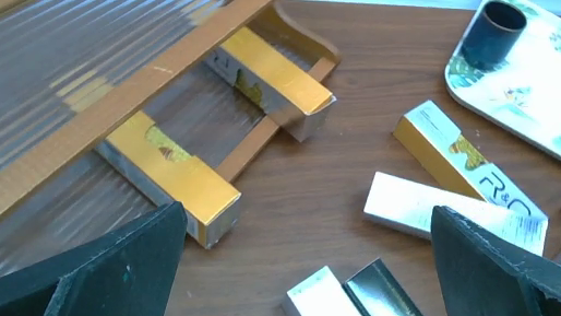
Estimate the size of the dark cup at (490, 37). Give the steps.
True size ≈ 9.6 cm
Edges: (472, 66), (511, 5)
Size in pixels = √((511 - 472)² + (66 - 5)²) = 72 px
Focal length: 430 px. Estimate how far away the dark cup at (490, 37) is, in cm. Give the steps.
Distance from the camera = focal length · true size / size in pixels = 430 · 9.6 / 72 = 57.3 cm
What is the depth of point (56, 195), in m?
0.38
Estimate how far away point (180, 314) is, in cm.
35.9
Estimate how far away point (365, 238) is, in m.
0.44
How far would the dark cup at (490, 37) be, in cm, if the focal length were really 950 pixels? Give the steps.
Distance from the camera = focal length · true size / size in pixels = 950 · 9.6 / 72 = 126.7 cm
